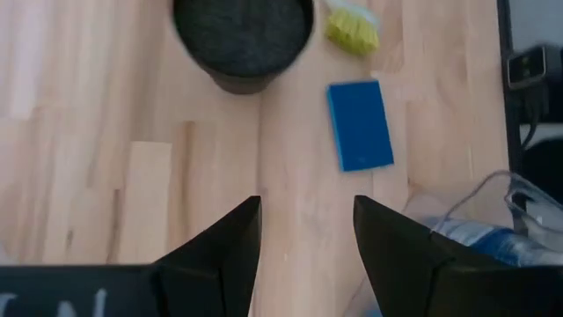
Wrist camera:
The blue rectangular sponge within 560 millimetres of the fingers' ends?
Answer: yes
To have my jaws aim straight at the yellow-green brush, which way in my camera view: up or down?
Answer: up
Which way is the yellow-green brush from the fingertips, left or right, and how far? Answer in mm.
Answer: right by 70 millimetres
